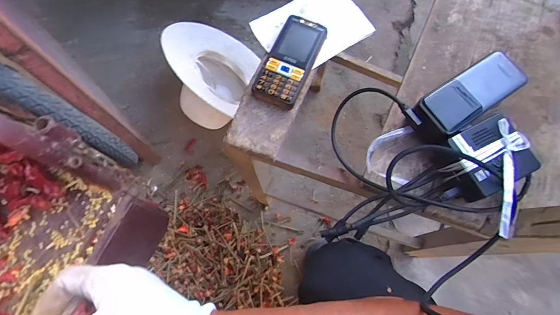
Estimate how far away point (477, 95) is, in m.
0.37
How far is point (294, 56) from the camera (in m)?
0.43
